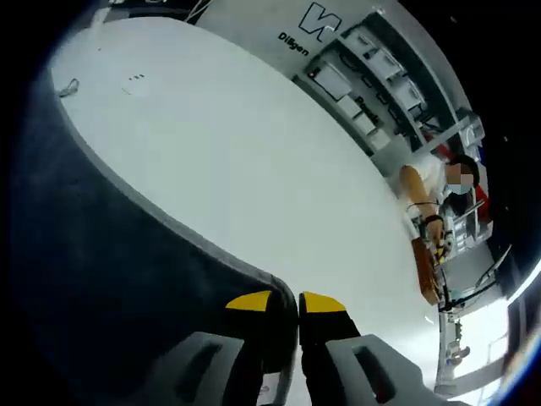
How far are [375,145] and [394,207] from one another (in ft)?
5.083

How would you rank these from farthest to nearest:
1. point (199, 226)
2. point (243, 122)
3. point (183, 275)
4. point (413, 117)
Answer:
1. point (413, 117)
2. point (243, 122)
3. point (199, 226)
4. point (183, 275)

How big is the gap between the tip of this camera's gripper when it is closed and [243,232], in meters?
0.057

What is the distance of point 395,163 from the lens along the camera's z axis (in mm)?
1073

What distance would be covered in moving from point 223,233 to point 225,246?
0.011 m

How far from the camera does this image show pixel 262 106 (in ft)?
0.916

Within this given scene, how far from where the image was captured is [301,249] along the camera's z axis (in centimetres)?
17.4

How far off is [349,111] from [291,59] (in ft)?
3.297

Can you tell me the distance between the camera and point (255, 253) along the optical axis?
139 mm

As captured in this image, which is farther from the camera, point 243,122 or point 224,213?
point 243,122

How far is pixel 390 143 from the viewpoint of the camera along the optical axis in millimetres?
1067

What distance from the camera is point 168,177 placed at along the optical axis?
0.388ft

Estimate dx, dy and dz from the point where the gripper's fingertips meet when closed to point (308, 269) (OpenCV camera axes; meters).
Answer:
(0.018, 0.002, 0.040)

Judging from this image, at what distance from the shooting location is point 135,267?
0.073 meters

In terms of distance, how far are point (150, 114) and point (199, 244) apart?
0.144 meters

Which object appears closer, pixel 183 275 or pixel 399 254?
pixel 183 275

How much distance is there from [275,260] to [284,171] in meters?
0.117

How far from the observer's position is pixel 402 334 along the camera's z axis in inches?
9.67

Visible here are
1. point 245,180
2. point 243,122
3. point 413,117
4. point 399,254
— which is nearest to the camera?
point 245,180

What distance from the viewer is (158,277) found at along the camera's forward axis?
3.16 inches

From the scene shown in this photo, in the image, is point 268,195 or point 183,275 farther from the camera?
point 268,195

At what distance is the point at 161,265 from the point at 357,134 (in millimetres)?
2308

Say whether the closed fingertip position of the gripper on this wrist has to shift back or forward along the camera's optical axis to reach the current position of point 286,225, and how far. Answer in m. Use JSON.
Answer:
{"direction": "forward", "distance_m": 0.049}

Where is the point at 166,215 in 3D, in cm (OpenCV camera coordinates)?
(-7.7, 0.3, 10.4)

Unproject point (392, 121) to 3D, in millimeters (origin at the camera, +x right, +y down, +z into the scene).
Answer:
(1528, -1203, 1845)

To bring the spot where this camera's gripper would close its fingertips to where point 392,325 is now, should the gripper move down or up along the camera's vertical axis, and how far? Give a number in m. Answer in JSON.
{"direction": "down", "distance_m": 0.156}

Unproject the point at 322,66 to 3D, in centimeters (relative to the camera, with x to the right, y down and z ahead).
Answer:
(46.0, -153.9, 141.4)
